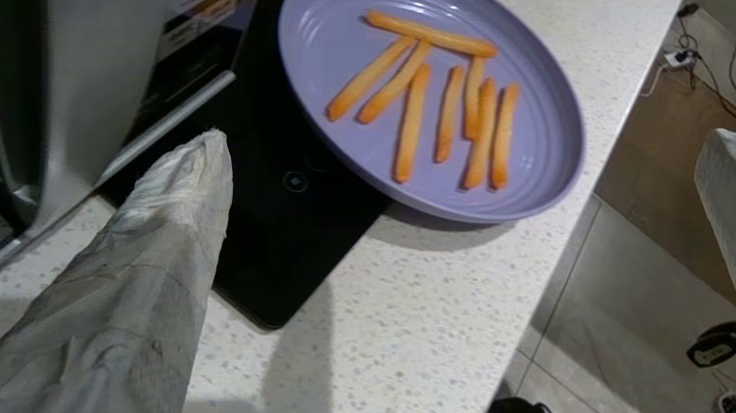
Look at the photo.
[request] Can you tell how far point <378, 81> is from the camera? Measure in cm. Digits only.
[reply] 37.5
[request] Can you tell how far point <360, 295> is from the camera? Measure in cm. Digits only.
[reply] 31.0
[request] Can you tell how far point <362, 65> is from the camera? Measure in cm. Digits only.
[reply] 37.7
[request] Can you tell how far point <644, 20> is from the camera? Measure in cm. Digits only.
[reply] 58.0
[request] Can you tell how far point <537, 115> is from the camera? Measure in cm. Digits only.
[reply] 41.4
